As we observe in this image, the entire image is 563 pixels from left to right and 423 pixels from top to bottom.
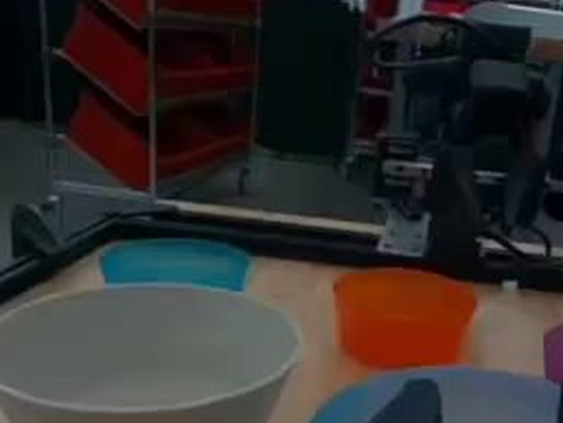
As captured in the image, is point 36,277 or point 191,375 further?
point 36,277

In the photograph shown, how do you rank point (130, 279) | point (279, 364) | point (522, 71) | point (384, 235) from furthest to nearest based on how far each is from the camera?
point (384, 235)
point (130, 279)
point (522, 71)
point (279, 364)

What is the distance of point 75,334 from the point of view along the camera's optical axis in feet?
1.614

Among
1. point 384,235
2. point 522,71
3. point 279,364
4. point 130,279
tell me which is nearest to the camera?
point 279,364

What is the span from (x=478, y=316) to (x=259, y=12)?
3.798 m

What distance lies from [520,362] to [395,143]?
20.6 centimetres

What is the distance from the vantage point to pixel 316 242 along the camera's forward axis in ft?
2.573

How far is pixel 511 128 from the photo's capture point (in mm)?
553

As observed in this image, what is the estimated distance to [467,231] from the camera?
0.738 m

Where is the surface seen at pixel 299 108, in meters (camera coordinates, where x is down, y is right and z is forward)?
(-0.591, 0.125, 4.289)

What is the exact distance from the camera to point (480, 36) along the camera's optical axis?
58.1 cm

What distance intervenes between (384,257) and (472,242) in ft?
0.314

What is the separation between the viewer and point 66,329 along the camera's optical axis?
0.489 metres

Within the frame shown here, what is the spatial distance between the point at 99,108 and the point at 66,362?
3.102 m

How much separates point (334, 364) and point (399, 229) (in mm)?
296

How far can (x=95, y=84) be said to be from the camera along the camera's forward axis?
340.1cm

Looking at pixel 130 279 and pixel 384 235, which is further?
pixel 384 235

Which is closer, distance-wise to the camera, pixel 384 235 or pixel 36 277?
pixel 36 277

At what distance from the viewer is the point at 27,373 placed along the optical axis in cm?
45.9

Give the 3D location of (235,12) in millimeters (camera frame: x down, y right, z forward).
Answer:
(-1021, -206, 3941)

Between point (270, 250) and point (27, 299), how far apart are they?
245mm

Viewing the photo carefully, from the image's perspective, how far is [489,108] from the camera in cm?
55.0

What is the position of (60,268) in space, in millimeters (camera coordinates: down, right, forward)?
(55, -196, 707)
